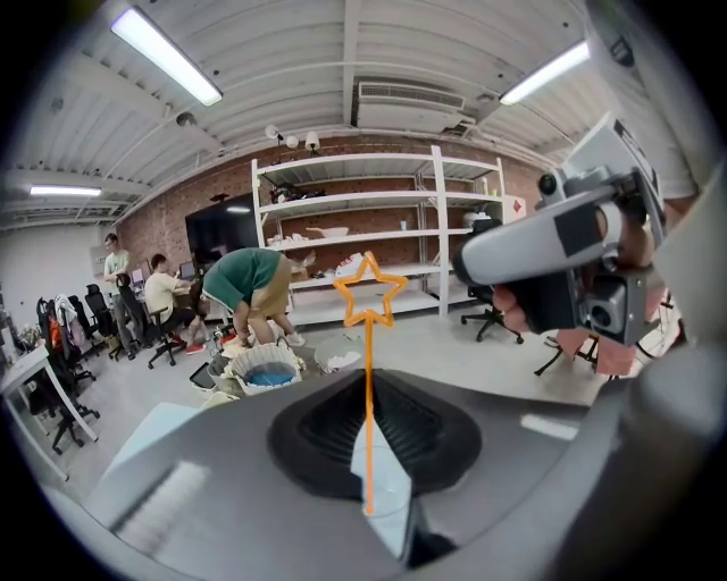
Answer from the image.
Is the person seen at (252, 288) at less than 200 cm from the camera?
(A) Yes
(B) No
A

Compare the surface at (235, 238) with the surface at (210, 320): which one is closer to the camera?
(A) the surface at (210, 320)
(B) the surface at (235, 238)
B

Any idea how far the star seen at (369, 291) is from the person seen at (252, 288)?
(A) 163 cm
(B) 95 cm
A

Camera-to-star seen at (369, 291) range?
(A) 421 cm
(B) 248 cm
B

